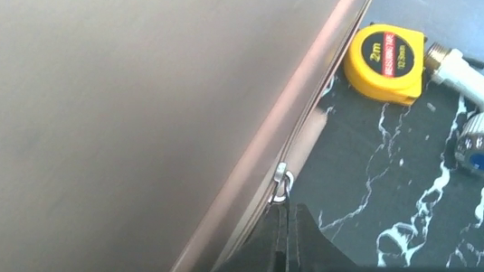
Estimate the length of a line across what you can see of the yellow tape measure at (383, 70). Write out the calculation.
True size ≈ 5.7 cm
Edge pixels: (378, 100), (392, 26)
Size in pixels = √((392 - 378)² + (100 - 26)²) = 75 px
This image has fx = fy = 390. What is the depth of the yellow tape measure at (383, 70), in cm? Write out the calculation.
Distance from the camera = focal length · true size / size in pixels = 390 · 5.7 / 75 = 29.6 cm
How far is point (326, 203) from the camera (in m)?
0.256
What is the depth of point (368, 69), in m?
0.273
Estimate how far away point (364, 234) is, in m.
0.252
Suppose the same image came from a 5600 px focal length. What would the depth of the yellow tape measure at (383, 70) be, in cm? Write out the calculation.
Distance from the camera = focal length · true size / size in pixels = 5600 · 5.7 / 75 = 425.6 cm
